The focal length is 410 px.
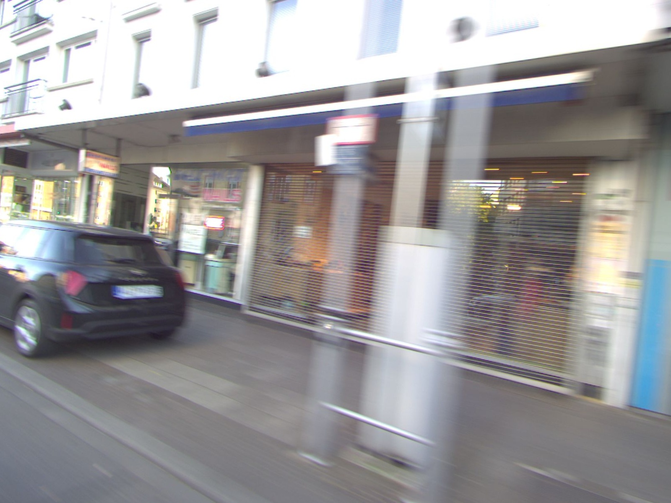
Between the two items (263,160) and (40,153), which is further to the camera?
(40,153)

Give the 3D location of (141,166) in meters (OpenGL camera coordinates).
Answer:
(-4.99, 2.10, -11.09)

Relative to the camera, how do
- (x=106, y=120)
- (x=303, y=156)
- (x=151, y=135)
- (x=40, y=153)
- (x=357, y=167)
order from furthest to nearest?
1. (x=40, y=153)
2. (x=151, y=135)
3. (x=106, y=120)
4. (x=303, y=156)
5. (x=357, y=167)

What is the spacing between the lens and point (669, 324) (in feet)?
14.8

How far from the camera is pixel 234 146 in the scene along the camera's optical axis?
25.8ft

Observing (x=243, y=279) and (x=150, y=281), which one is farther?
(x=243, y=279)

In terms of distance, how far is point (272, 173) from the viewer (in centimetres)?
858

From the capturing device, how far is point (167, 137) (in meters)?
9.15

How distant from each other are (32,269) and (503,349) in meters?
5.71

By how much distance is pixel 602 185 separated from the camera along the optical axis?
497cm

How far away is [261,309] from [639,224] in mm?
6210

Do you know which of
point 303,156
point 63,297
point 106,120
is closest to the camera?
point 63,297

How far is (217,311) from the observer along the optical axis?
8370 millimetres

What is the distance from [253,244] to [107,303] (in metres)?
3.74

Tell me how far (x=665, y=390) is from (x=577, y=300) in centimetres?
130

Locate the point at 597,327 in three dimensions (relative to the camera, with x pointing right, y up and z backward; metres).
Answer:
(3.27, -0.91, -4.96)

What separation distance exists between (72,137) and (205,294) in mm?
5137

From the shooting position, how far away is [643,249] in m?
4.71

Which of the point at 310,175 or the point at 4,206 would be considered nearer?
the point at 310,175

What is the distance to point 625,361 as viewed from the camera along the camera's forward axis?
467 centimetres

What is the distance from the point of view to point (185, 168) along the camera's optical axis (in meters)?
10.3

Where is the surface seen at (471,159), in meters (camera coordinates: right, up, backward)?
(0.82, 0.54, -2.47)

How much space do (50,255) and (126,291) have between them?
856mm
